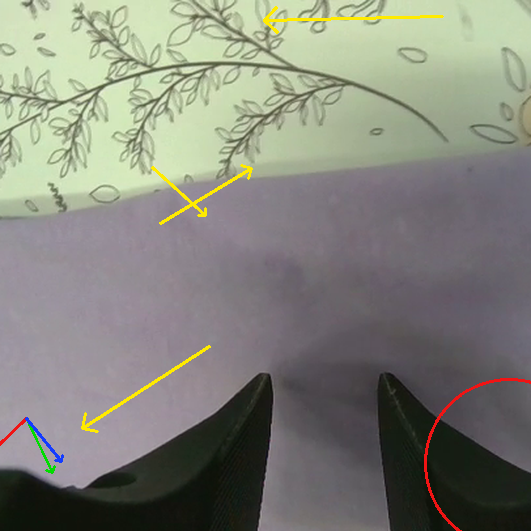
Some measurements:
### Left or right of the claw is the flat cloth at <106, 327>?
Left, I think.

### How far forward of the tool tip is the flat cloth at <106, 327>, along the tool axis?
29 mm along the approach axis.

